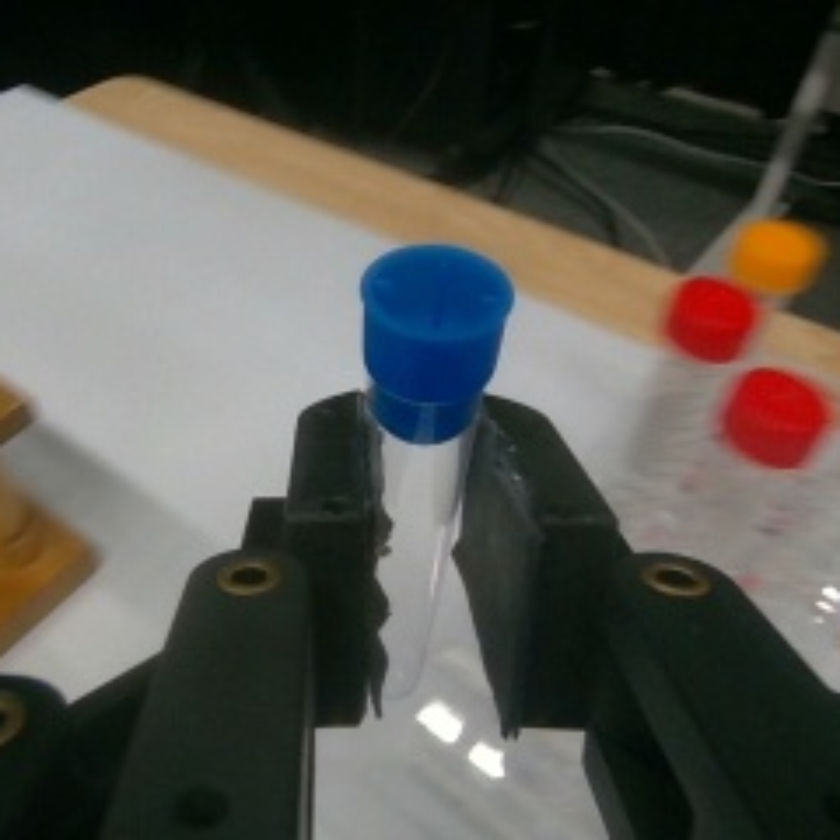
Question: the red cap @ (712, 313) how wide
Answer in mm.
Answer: 17 mm

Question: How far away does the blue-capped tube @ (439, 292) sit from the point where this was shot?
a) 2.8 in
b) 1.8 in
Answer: a) 2.8 in

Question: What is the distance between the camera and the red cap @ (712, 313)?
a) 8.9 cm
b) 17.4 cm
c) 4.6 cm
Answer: b) 17.4 cm

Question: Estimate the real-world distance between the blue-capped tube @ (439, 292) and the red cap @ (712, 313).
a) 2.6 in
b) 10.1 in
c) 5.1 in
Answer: c) 5.1 in

